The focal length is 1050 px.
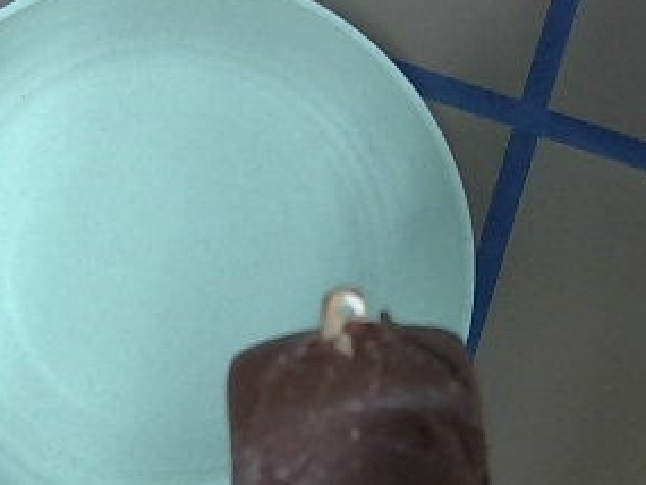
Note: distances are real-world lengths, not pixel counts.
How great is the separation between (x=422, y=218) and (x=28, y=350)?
0.140 metres

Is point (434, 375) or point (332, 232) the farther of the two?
point (332, 232)

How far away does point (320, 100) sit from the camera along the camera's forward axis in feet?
1.179

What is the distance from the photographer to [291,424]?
0.138 m

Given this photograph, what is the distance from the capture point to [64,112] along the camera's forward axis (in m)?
0.349

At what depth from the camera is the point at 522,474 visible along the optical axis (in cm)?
37.7

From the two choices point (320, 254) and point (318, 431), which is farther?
point (320, 254)

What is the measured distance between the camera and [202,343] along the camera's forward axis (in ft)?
1.178

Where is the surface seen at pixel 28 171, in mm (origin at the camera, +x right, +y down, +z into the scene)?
(-99, -24, 349)

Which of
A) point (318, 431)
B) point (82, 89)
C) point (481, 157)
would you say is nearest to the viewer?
point (318, 431)

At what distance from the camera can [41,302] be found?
352 mm

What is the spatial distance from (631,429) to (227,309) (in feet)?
0.492

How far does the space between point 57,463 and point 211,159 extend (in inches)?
4.52

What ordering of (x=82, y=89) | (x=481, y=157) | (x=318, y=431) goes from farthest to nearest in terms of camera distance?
(x=481, y=157) > (x=82, y=89) > (x=318, y=431)

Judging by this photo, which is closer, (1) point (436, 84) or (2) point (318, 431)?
(2) point (318, 431)

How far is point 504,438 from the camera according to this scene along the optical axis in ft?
1.233

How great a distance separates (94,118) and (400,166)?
0.105m

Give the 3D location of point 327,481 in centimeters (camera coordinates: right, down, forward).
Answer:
(0.1, 3.0, 13.5)

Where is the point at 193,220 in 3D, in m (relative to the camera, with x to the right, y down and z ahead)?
(-0.044, -0.007, 0.358)

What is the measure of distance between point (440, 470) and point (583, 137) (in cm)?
26.2

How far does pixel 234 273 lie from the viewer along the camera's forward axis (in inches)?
14.17

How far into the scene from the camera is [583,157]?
0.378 m

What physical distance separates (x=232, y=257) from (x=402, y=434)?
22.8 cm
